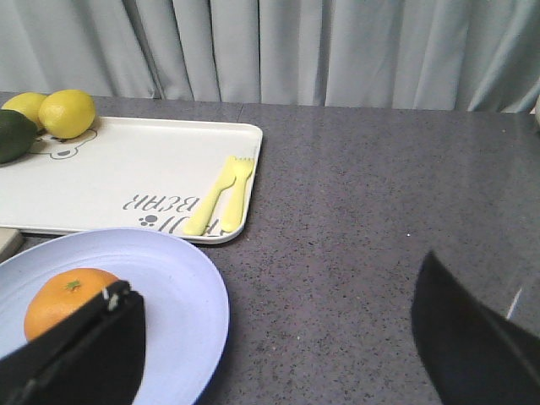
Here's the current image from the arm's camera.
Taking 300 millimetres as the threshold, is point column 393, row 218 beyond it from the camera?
Yes.
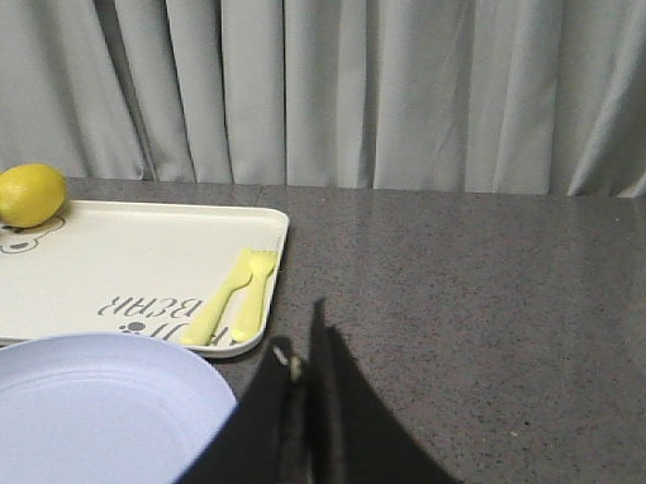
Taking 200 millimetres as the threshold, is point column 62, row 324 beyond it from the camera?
Yes.
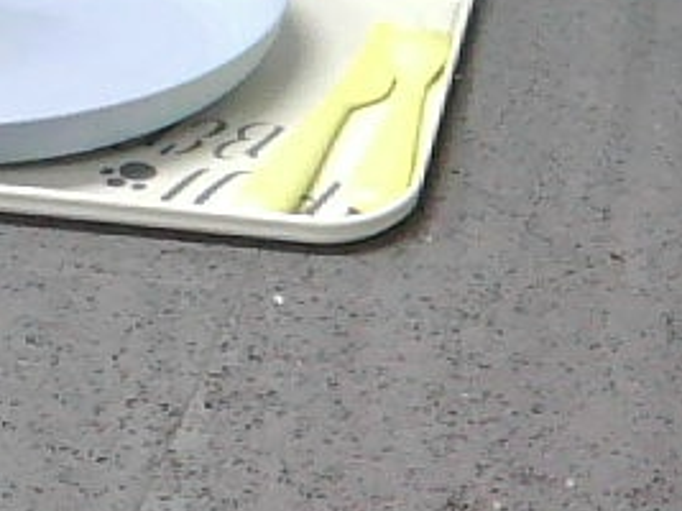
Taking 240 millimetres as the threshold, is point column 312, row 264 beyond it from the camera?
Yes.
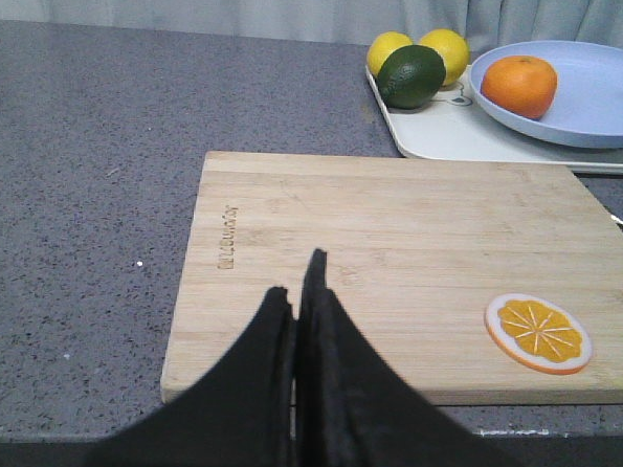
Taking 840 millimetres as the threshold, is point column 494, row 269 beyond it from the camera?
No.
